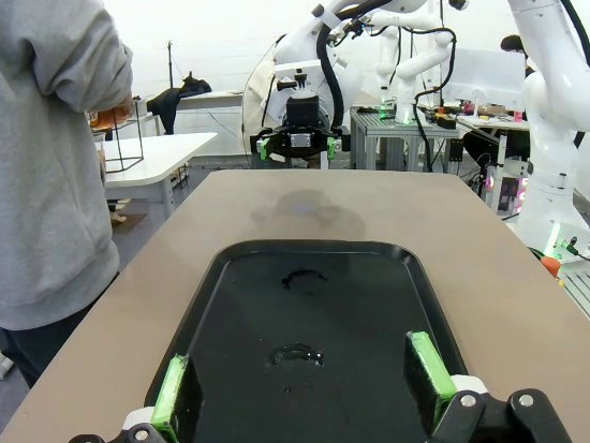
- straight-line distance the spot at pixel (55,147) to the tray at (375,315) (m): 0.45
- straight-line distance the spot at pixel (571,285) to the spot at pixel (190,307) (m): 0.70
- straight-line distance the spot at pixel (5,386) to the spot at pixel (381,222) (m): 1.59
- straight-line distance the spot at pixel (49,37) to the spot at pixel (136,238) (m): 2.43
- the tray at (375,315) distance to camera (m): 0.40
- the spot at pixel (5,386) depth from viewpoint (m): 1.17
